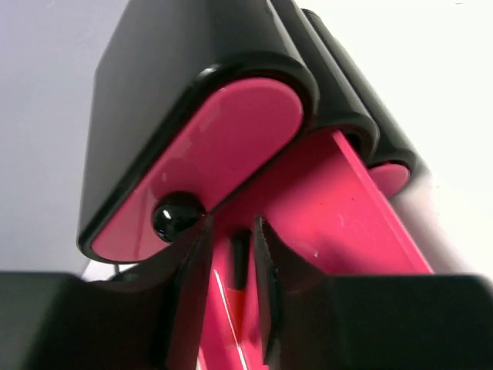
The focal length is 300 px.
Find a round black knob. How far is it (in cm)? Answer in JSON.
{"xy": [180, 210], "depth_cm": 16.2}
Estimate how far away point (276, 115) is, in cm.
13.7
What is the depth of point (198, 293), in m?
0.104
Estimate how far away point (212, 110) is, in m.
0.128
